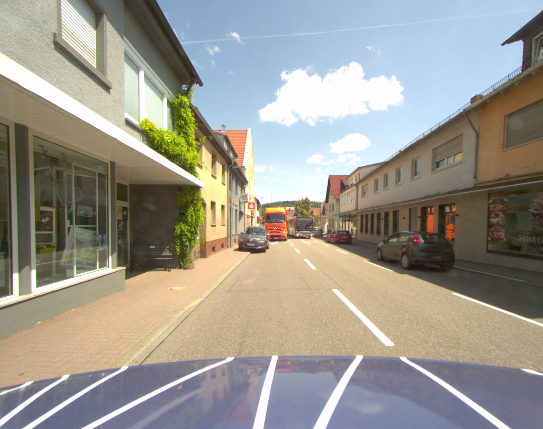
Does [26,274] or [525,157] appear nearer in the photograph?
[26,274]

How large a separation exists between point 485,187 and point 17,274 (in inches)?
563

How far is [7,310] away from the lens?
11.1ft

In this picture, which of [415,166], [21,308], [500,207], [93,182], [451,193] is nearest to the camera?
[21,308]

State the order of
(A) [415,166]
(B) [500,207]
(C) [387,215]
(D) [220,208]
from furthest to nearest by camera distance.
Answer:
(C) [387,215] → (A) [415,166] → (D) [220,208] → (B) [500,207]

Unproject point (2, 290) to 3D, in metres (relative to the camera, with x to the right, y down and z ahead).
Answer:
(-3.59, 1.02, 3.34)

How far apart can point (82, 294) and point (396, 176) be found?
66.3 feet

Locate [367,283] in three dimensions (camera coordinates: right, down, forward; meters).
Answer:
(2.86, 2.04, 7.24)

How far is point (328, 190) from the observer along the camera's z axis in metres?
52.4

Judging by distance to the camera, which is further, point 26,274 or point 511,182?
point 511,182

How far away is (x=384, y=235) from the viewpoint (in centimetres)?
2132

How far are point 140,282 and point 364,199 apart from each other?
25.2m

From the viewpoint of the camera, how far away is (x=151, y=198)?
8832 mm

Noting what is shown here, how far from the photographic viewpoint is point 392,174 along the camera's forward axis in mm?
19988

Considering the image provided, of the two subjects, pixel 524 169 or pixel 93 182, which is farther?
pixel 524 169

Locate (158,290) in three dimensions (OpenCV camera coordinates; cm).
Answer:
(-293, 200, 644)

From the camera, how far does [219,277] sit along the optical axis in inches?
336

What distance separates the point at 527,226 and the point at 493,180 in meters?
2.07

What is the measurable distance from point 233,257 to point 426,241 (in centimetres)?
900

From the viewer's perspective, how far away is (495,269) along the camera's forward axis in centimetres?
943

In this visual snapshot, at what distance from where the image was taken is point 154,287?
6.78 m

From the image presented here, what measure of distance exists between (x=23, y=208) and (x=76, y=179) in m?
1.71

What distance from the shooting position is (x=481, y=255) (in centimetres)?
1024
